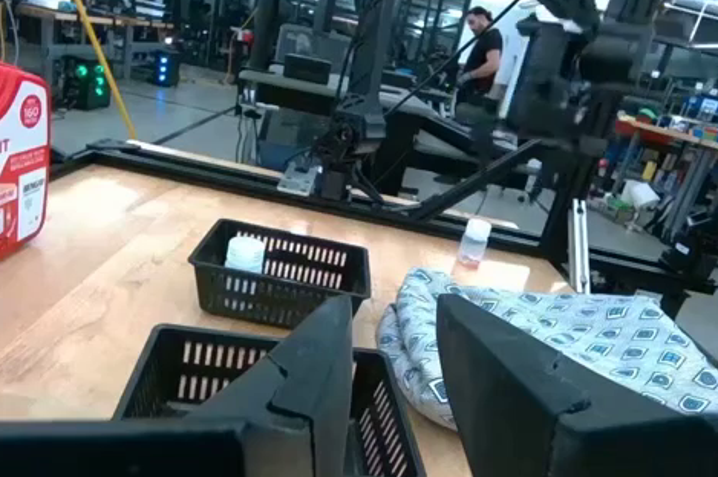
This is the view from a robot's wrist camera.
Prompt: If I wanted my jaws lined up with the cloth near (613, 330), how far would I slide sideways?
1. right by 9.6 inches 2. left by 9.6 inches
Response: 1

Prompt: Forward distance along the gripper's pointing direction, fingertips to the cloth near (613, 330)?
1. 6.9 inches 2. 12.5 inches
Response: 2

